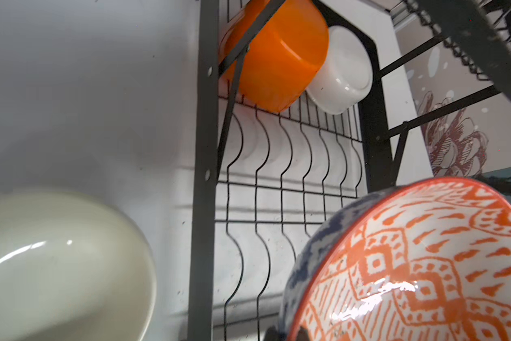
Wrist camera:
Pushing the cream bowl at (18, 303) rightward: does that bring it nearer the image centre? Yes.
Which way must the camera pan, right or left, for the white bowl at (343, 70) to arrive at the middle of the frame? Right.
